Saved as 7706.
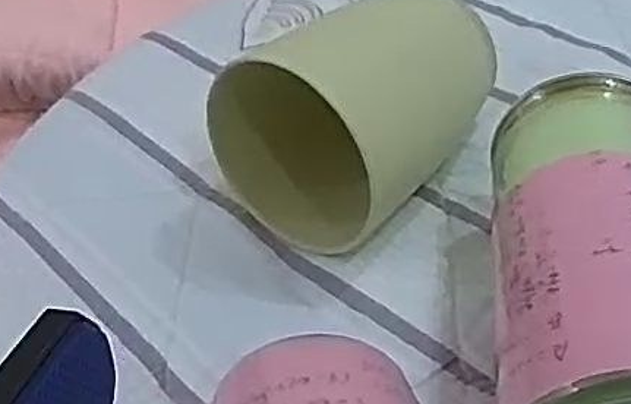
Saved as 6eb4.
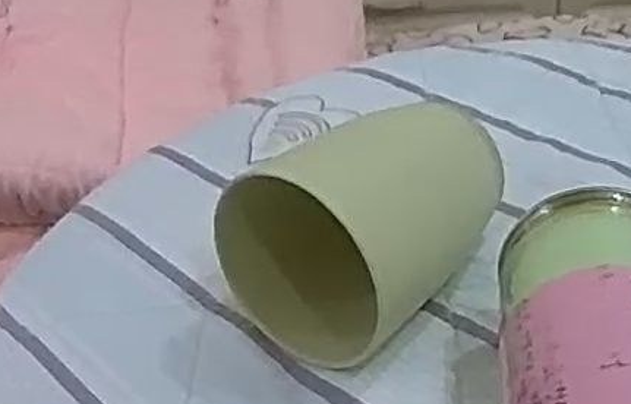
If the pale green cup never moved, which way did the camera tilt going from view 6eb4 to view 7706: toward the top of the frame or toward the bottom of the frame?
Toward the bottom of the frame.

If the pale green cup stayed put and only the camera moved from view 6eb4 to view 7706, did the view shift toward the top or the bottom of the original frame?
The bottom.

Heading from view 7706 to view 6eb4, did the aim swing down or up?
Up.

